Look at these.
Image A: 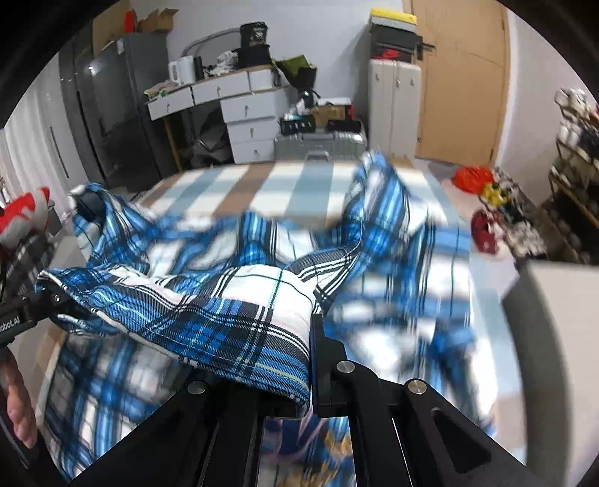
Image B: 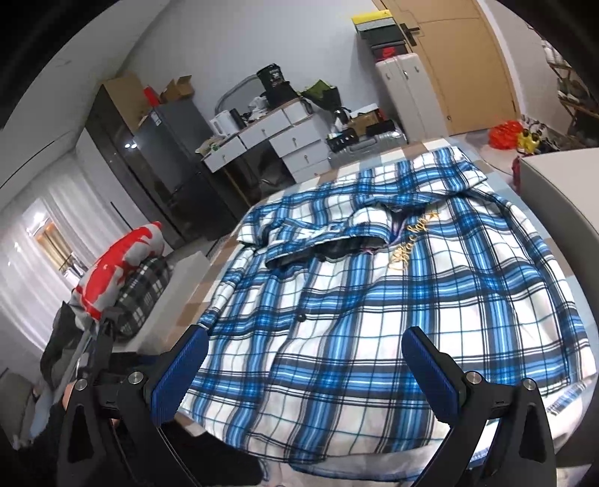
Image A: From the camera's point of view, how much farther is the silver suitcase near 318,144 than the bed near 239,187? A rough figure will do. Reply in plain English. It's 0.55 m deeper.
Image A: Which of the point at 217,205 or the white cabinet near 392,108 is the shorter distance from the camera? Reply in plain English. The point at 217,205, by the look of it.
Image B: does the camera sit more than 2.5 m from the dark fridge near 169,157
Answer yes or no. No
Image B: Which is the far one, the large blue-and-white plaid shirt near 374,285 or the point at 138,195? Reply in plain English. Looks like the point at 138,195.
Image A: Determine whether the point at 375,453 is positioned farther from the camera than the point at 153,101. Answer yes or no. No
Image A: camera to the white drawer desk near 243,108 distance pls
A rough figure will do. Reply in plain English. Around 1.03 m.
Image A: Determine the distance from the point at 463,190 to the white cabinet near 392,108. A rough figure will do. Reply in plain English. It's about 0.63 m.
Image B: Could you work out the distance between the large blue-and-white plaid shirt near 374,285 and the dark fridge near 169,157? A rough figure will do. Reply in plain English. approx 1.96 m
